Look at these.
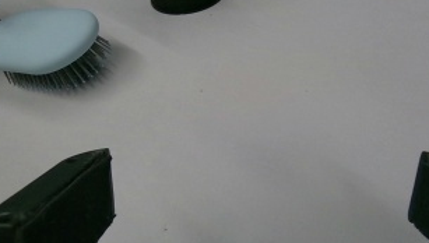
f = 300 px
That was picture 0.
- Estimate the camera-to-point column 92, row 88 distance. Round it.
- 0.26 m
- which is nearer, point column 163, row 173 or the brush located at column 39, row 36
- point column 163, row 173
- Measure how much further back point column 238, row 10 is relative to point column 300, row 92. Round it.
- 0.09 m
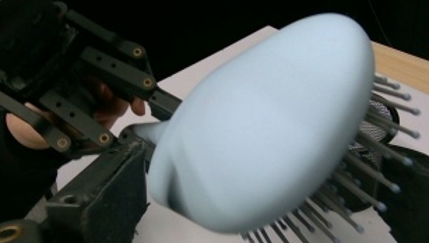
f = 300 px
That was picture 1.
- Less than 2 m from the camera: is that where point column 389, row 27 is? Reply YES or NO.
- YES
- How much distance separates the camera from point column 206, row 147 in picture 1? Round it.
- 0.10 m
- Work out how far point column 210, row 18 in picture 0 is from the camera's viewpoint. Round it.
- 0.31 m
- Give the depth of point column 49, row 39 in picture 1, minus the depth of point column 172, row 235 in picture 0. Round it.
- 0.03 m
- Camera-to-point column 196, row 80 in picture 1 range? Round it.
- 0.58 m
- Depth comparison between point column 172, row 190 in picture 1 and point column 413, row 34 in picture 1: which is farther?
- point column 413, row 34 in picture 1
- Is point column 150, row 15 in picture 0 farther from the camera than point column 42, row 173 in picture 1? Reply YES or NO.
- YES
